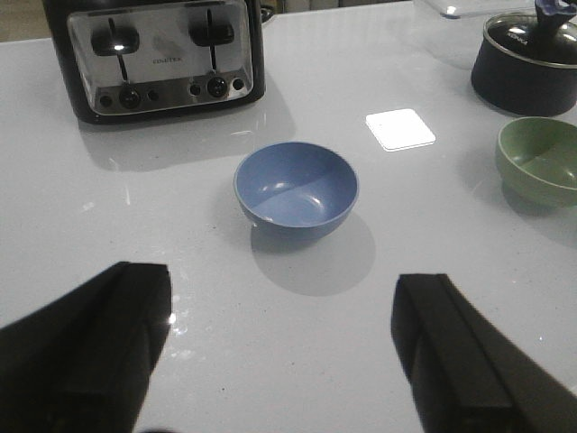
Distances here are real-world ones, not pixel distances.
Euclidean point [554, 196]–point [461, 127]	0.19 metres
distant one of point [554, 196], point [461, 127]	point [461, 127]
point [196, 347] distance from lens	0.40 metres
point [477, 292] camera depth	0.45 metres
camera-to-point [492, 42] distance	0.65 metres
